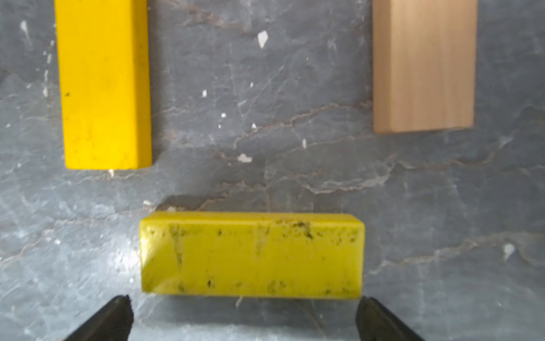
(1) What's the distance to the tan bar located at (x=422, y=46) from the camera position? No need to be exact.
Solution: 9 centimeters
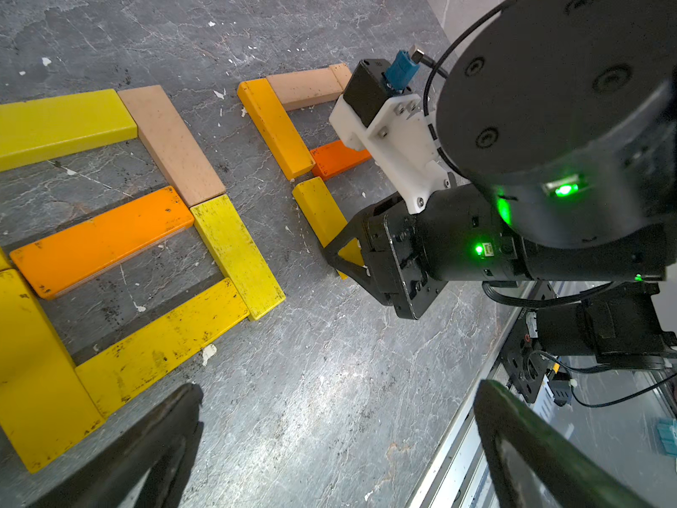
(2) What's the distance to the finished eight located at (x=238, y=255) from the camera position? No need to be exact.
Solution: 21 centimeters
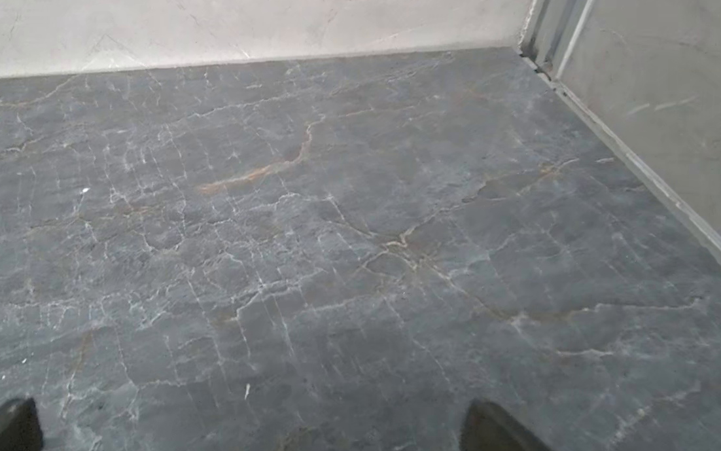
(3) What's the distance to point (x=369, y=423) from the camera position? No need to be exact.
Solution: 21 centimeters
